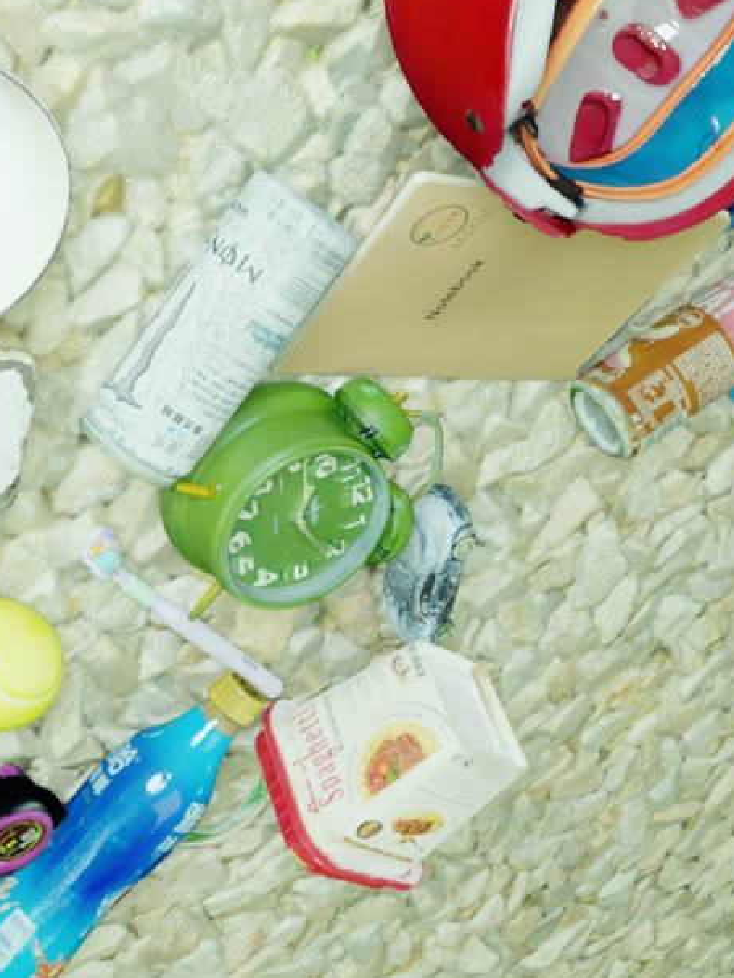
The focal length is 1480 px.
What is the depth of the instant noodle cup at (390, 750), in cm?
87.1
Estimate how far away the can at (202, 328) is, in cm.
68.4
